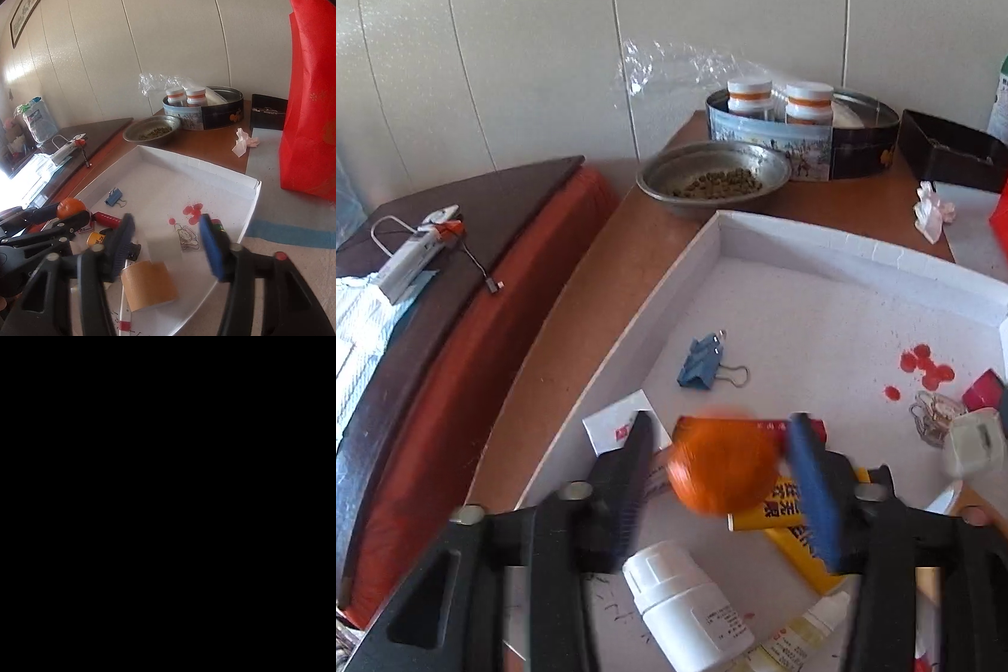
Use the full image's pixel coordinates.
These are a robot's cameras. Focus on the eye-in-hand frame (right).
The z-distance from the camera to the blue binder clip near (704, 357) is 22 centimetres.
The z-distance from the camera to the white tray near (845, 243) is 24 centimetres.
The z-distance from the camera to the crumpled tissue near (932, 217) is 28 centimetres.
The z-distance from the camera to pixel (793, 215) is 33 centimetres.
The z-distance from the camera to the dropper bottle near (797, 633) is 11 centimetres.
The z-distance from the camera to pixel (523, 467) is 20 centimetres.
